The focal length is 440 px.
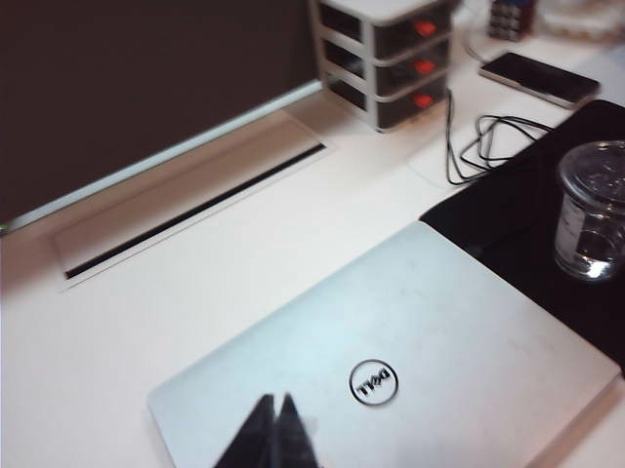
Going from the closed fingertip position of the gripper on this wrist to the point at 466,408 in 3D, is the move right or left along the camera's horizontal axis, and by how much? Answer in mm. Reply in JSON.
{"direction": "right", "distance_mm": 121}

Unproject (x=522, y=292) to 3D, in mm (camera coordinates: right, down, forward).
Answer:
(191, 55, 422)

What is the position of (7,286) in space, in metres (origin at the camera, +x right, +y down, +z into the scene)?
(-0.367, 0.060, 0.520)

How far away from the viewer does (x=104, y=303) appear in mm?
485

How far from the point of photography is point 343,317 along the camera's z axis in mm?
412

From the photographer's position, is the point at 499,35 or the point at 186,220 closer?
the point at 186,220

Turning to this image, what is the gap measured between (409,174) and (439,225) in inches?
4.19

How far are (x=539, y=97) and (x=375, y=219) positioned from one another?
334 mm

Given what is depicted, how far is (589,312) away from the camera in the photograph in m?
0.401

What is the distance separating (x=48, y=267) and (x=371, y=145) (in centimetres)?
43.9

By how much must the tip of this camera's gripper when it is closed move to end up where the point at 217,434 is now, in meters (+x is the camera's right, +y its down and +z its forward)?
(-0.072, 0.119, 0.256)

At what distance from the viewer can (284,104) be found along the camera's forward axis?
72.5cm

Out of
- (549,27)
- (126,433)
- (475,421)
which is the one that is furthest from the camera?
(549,27)

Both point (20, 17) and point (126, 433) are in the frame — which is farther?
point (20, 17)

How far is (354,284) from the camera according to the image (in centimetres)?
43.6

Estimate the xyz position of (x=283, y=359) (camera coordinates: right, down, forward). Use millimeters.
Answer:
(-33, 109, 389)

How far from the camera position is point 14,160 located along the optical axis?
1.754 ft

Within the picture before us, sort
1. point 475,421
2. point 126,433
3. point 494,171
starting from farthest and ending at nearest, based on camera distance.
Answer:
point 494,171 → point 126,433 → point 475,421

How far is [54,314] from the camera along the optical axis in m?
0.482

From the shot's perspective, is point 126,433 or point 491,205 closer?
point 126,433

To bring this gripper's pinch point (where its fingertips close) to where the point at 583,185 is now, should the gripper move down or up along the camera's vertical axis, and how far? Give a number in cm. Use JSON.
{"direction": "up", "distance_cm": 7.9}

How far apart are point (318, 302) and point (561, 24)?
658 mm

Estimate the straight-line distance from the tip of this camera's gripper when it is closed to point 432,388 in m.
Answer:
0.293

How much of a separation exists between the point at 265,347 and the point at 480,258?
23.4cm

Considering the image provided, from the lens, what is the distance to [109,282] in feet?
1.657

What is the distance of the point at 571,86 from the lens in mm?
643

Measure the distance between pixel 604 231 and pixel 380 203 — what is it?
238 millimetres
